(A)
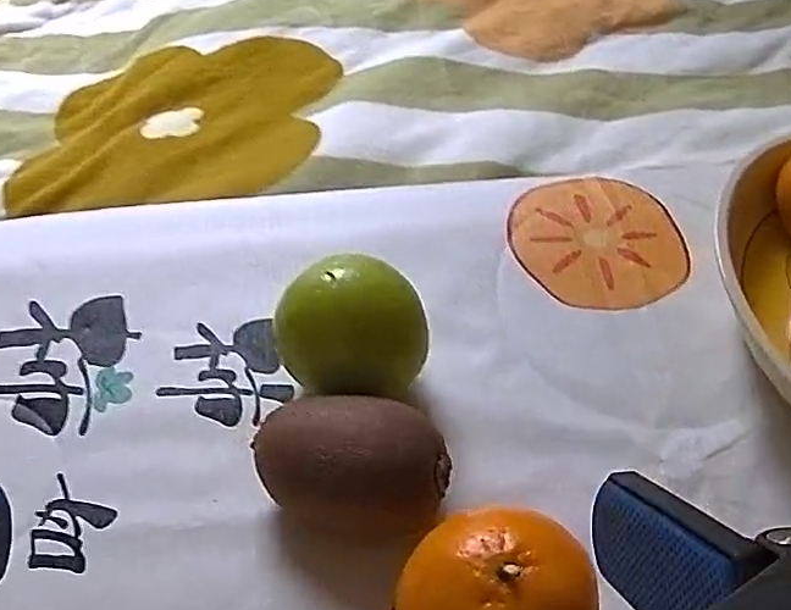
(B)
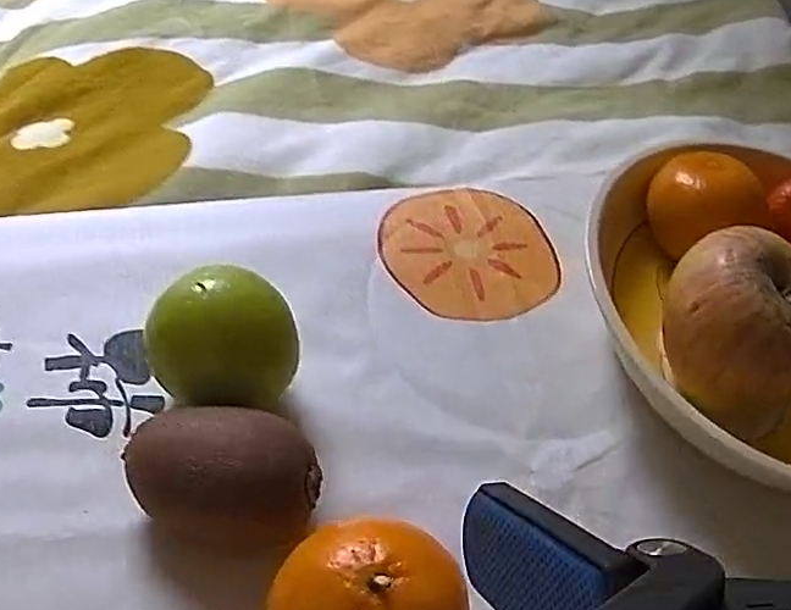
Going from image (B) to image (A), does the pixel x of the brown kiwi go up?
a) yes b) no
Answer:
a
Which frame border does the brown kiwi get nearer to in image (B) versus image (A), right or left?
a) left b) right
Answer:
a
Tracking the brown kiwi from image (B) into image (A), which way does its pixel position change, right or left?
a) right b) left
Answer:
a
